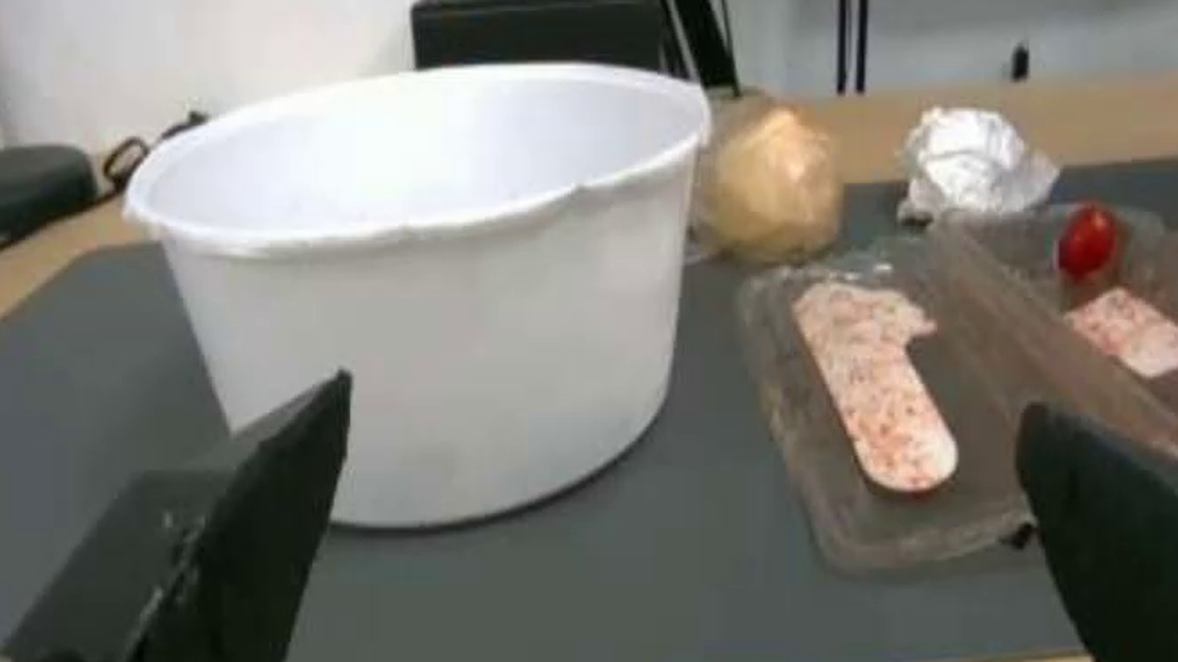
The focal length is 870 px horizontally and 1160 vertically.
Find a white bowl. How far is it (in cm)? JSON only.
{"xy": [446, 268], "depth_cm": 26.7}
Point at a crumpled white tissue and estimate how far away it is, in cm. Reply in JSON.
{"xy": [975, 162], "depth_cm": 51.4}
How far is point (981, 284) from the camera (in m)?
0.402
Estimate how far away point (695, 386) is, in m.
0.388
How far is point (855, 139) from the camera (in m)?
0.691
